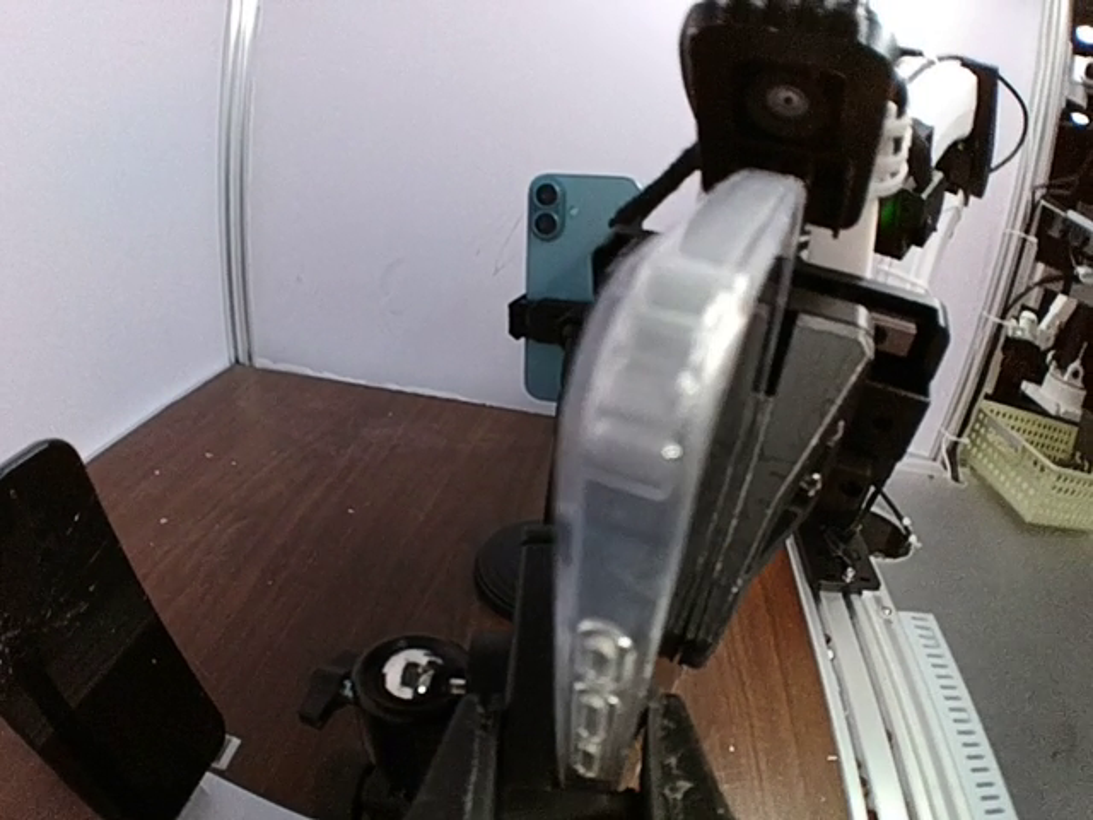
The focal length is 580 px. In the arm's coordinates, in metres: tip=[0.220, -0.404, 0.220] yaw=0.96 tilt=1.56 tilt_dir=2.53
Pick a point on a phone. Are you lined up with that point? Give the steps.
Phone: pixel (571, 205)
Where the gripper would land if lowered vertically: below the picture
Error right in the picture: about -0.004 m
Error up in the picture: about 0.288 m
Picture right, in the arm's axes = (cos(yaw), sin(yaw)) = (cos(0.96), sin(0.96)) = (0.574, 0.819)
Picture up, in the arm's axes = (-sin(yaw), cos(yaw)) = (-0.819, 0.574)
Move = error right * picture right + error up * picture up = -0.004 * (0.574, 0.819) + 0.288 * (-0.819, 0.574) = (-0.238, 0.162) m
Goal = tip + move = (0.220, -0.404) + (-0.238, 0.162) = (-0.018, -0.242) m
Length of the move = sqrt((-0.238)^2 + 0.162^2) = 0.288 m
Lined up (within 0.02 m)? 0.288 >= 0.02, so no
